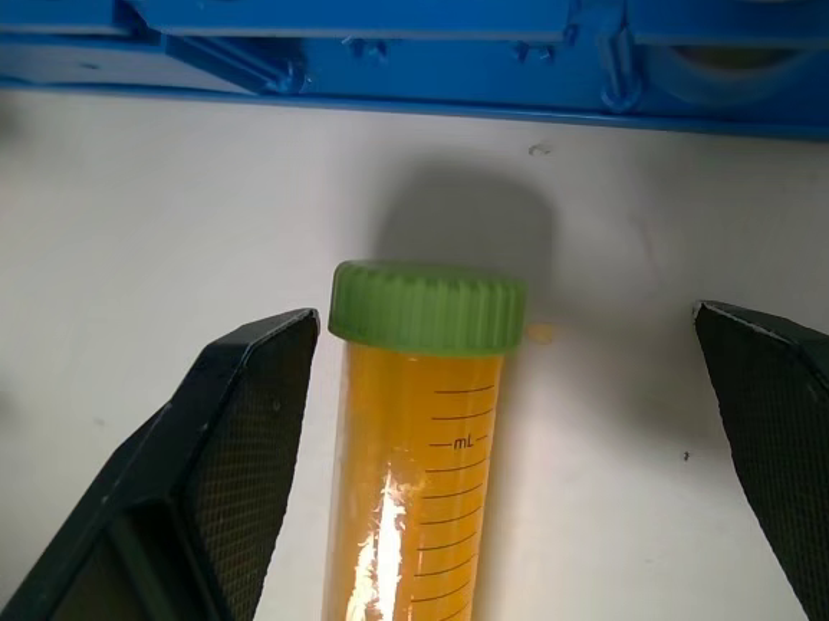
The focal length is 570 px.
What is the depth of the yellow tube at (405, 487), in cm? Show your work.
Physical size ≈ 2.7 cm
Edge pixels: (336, 481), (484, 494)
Size in pixels = sqrt((484 - 336)^2 + (494 - 481)^2) = 149 px
Depth = focal length * physical size / size in pixels = 570 * 2.7 / 149 = 10.3 cm
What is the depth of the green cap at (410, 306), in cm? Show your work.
Physical size ≈ 3.2 cm
Edge pixels: (333, 299), (523, 318)
Size in pixels = sqrt((523 - 333)^2 + (318 - 299)^2) = 191 px
Depth = focal length * physical size / size in pixels = 570 * 3.2 / 191 = 9.5 cm
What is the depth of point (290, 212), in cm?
12.8
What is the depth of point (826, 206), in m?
0.10
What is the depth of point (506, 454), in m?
0.12
